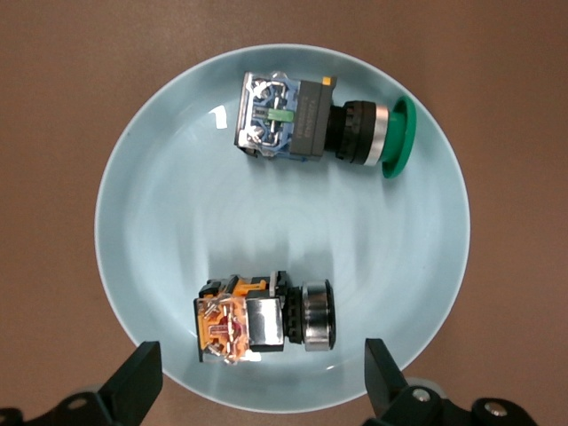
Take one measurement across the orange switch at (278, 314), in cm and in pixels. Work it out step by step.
Real size ~ 6.4 cm
Endpoints: (197, 322), (333, 309)
Apparent size = sqrt((333 - 197)**2 + (322 - 309)**2) = 137 px
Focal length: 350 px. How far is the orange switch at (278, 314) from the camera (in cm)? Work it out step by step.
Depth = focal length * real size / apparent size = 350 * 6.4 / 137 = 16.4 cm
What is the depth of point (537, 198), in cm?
19.0
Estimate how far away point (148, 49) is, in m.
0.173
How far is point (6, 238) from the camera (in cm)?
18.3
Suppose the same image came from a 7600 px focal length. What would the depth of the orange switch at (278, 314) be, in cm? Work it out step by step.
Depth = focal length * real size / apparent size = 7600 * 6.4 / 137 = 355.0 cm
